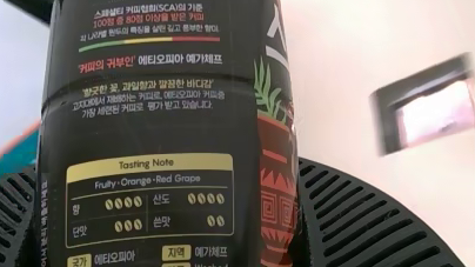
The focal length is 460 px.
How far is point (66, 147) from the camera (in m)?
0.092
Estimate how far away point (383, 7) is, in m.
0.343
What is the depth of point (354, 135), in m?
0.324
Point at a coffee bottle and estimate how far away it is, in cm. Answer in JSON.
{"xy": [169, 148], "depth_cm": 8.8}
